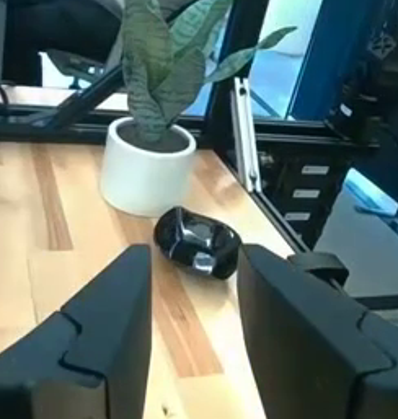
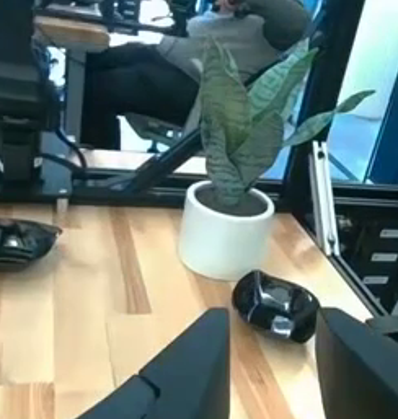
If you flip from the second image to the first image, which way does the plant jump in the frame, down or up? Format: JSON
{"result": "up"}
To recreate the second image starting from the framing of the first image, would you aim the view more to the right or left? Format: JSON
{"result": "left"}
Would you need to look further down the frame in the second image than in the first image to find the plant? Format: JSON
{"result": "yes"}
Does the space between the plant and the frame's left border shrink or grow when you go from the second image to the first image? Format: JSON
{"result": "shrink"}
